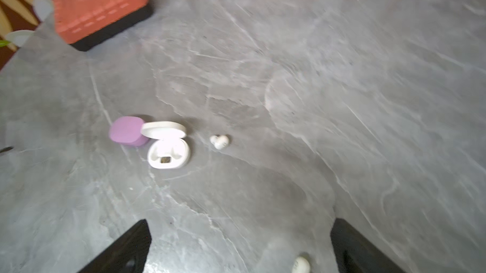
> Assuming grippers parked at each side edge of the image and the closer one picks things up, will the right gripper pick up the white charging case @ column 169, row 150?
No
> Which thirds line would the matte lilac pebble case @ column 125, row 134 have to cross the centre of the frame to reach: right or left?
Right
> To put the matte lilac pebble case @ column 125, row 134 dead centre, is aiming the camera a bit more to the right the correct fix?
No
